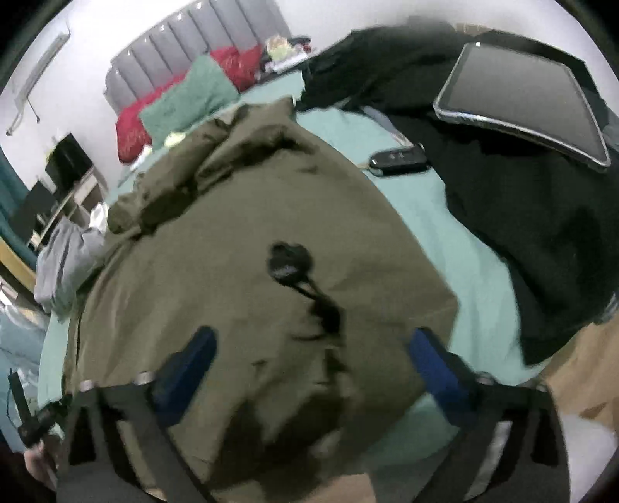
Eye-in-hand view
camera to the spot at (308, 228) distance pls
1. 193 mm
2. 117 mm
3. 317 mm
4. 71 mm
1. 193 mm
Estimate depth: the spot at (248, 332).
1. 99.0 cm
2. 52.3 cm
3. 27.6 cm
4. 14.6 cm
4. 14.6 cm
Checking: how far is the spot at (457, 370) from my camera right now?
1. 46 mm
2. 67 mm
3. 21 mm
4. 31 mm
2. 67 mm
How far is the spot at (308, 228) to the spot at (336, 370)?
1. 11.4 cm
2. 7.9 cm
1. 11.4 cm
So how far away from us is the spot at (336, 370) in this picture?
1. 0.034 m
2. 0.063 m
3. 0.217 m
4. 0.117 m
4. 0.117 m
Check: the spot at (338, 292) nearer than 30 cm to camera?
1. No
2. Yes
2. Yes
